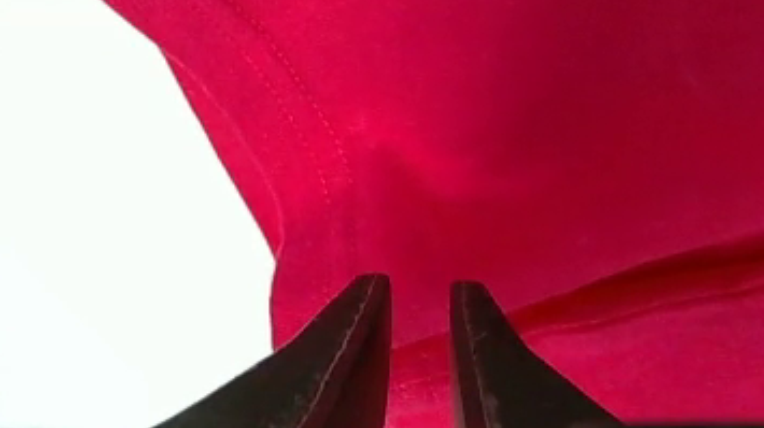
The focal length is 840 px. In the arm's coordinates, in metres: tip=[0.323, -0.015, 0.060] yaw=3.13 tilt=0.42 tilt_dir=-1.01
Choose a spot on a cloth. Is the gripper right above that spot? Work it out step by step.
Cloth: pixel (696, 11)
Going straight down, the gripper lands at: (462, 198)
Error right in the picture ~ 0.042 m
Error up in the picture ~ 0.044 m
Picture right, in the arm's axes = (cos(yaw), sin(yaw)) = (cos(3.13), sin(3.13)) = (-1.000, 0.012)
Picture up, in the arm's axes = (-sin(yaw), cos(yaw)) = (-0.012, -1.000)
Move = error right * picture right + error up * picture up = 0.042 * (-1.000, 0.012) + 0.044 * (-0.012, -1.000) = (-0.043, -0.043) m
Target = tip + move = (0.323, -0.015) + (-0.043, -0.043) = (0.280, -0.058) m
Length of the move = sqrt((-0.043)**2 + (-0.043)**2) = 0.061 m
Lined up (within 0.02 m)? 0.061 >= 0.02, so no
